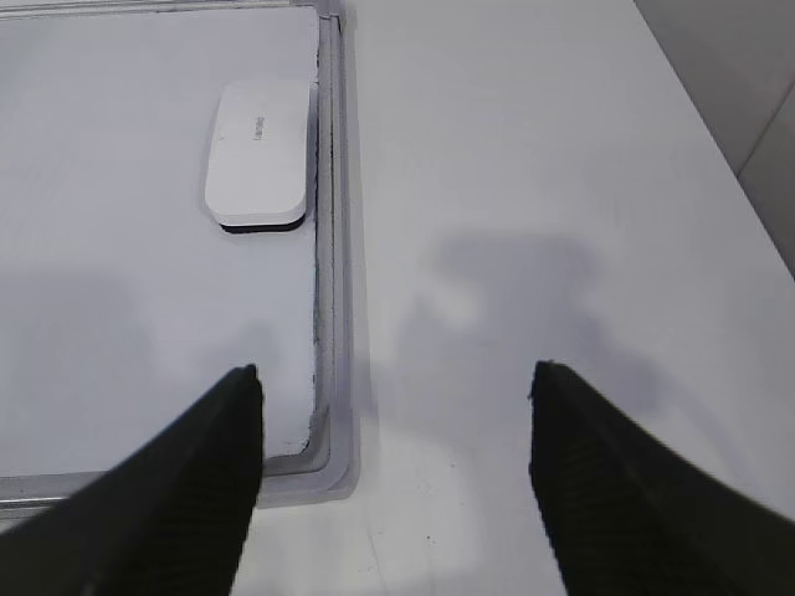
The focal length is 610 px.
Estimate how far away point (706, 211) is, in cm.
40.4
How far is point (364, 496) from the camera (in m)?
0.296
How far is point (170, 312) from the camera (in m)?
0.351
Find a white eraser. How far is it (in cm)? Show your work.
Pixel: (255, 189)
Endpoints: (210, 153), (306, 156)
Size in the image = √((306 - 210)² + (156 - 153)²) = 96 px
True size ≈ 6.0 cm
Depth = focal length × true size / size in the image = 610 × 6.0 / 96 = 38.1 cm
